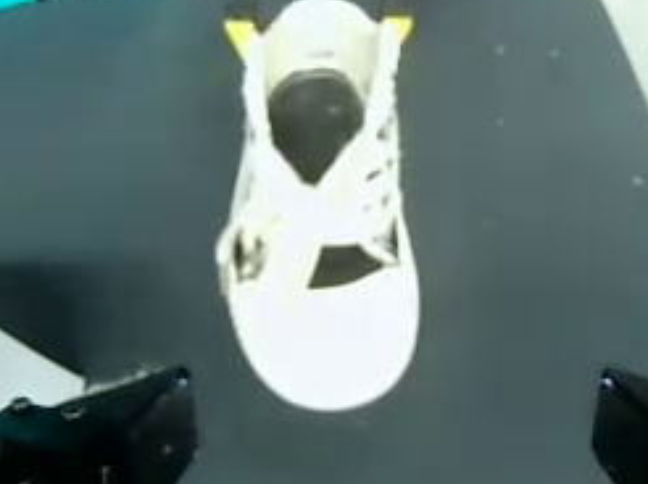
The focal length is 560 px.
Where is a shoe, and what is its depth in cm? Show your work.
Location: (314, 248)
Edges: (232, 211), (400, 198)
Size in pixels = √((400 - 232)² + (211 - 198)²) = 169 px
Real size ≈ 8.1 cm
Distance from the camera = focal length × real size / size in pixels = 560 × 8.1 / 169 = 26.8 cm
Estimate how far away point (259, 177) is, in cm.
25.3
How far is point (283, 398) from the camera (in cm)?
27.2
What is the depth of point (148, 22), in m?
0.43
